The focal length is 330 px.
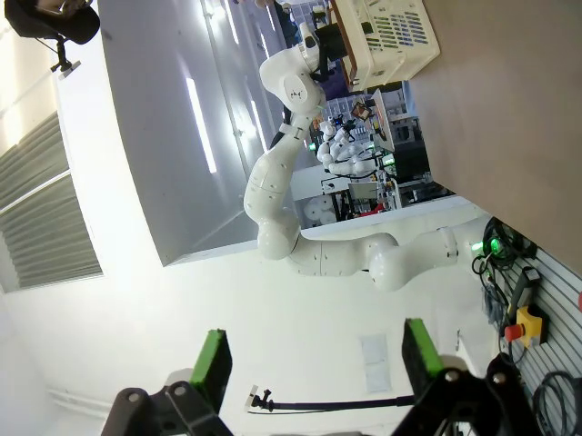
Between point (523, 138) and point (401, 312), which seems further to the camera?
point (401, 312)

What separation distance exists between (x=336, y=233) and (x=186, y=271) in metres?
1.013

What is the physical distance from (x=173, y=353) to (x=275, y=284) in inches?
42.59

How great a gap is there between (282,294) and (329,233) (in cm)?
49.1

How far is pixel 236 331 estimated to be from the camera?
87.44 inches

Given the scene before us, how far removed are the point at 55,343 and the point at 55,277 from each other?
0.799m

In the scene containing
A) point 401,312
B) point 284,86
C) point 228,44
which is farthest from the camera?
point 228,44

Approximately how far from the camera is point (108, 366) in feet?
8.534

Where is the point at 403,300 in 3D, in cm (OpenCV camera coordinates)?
(76.5, 46.2, 197.8)

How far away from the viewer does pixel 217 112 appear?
3588 millimetres

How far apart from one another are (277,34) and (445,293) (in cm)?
613.9

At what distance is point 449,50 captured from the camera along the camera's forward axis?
23.13 inches

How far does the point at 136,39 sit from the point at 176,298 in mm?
2117

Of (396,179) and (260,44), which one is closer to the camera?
(396,179)

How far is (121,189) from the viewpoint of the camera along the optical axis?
2.075 meters

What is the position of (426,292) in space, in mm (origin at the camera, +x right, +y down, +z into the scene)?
(907, 409, 1942)

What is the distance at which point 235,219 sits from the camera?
345.4cm

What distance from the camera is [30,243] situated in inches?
99.96

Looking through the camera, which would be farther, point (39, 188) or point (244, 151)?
point (244, 151)

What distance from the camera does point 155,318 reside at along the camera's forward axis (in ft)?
7.585

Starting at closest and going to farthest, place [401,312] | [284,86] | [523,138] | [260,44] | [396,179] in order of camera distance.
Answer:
[523,138] → [284,86] → [401,312] → [396,179] → [260,44]

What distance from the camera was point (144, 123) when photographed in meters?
2.250

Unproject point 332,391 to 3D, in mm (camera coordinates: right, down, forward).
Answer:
(372, 1234, 2272)
